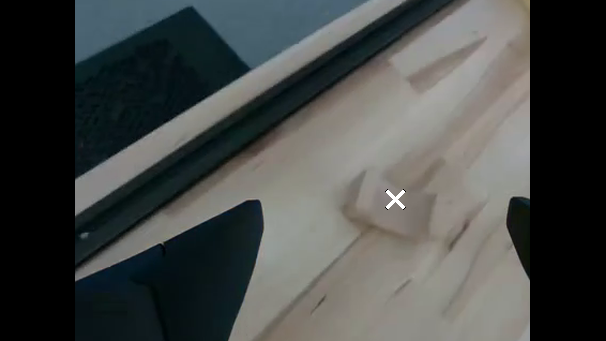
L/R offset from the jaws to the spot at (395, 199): right 0.020 m
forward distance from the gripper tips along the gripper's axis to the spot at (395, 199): 0.132 m
